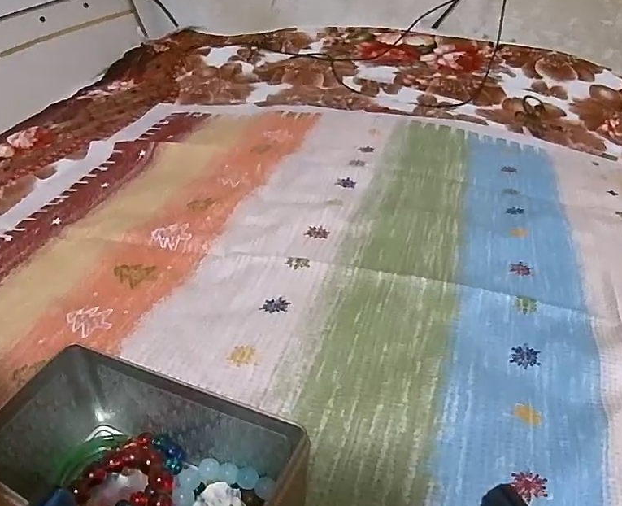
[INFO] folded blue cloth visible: False.
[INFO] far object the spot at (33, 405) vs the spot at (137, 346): spot at (137, 346)
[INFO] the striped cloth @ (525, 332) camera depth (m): 0.351
